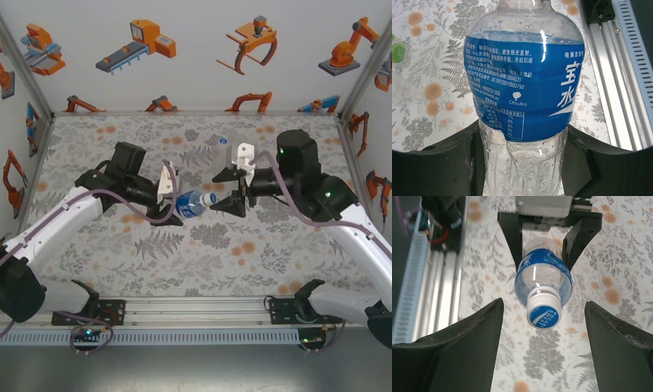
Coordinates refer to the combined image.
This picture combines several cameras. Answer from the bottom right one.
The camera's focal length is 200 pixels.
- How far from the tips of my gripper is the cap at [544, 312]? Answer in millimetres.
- 17 millimetres.
